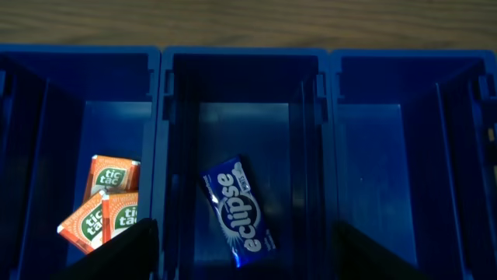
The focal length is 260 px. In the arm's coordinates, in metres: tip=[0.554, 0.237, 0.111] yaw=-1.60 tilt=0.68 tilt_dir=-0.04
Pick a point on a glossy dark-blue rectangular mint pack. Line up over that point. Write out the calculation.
Glossy dark-blue rectangular mint pack: at (225, 181)
Spot straight below the gripper: (246, 206)
Error right in the image ≈ -0.017 m
Error up in the image ≈ 0.018 m
Image right, in the arm's axes = (cos(yaw), sin(yaw)) = (cos(-1.60), sin(-1.60)) = (-0.029, -1.000)
Image up, in the arm's axes = (-sin(yaw), cos(yaw)) = (1.000, -0.029)
Move = error right * image right + error up * image up = -0.017 * (-0.029, -1.000) + 0.018 * (1.000, -0.029) = (0.018, 0.016) m
Goal = tip + move = (0.554, 0.237) + (0.018, 0.016) = (0.572, 0.253) m
Distance to move = sqrt(0.018^2 + 0.016^2) = 0.024 m
Lined up before the move (within 0.02 m)? 0.024 >= 0.02, so no
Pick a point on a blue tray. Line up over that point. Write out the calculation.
Blue tray: at (80, 96)
Spot straight below the gripper: (246, 206)
Error right in the image ≈ -0.138 m
Error up in the image ≈ 0.083 m
Image right, in the arm's axes = (cos(yaw), sin(yaw)) = (cos(-1.60), sin(-1.60)) = (-0.029, -1.000)
Image up, in the arm's axes = (-sin(yaw), cos(yaw)) = (1.000, -0.029)
Move = error right * image right + error up * image up = -0.138 * (-0.029, -1.000) + 0.083 * (1.000, -0.029) = (0.087, 0.136) m
Goal = tip + move = (0.554, 0.237) + (0.087, 0.136) = (0.641, 0.373) m
Distance to move = sqrt(0.087^2 + 0.136^2) = 0.161 m
Lined up before the move (within 0.02 m)? 0.161 >= 0.02, so no
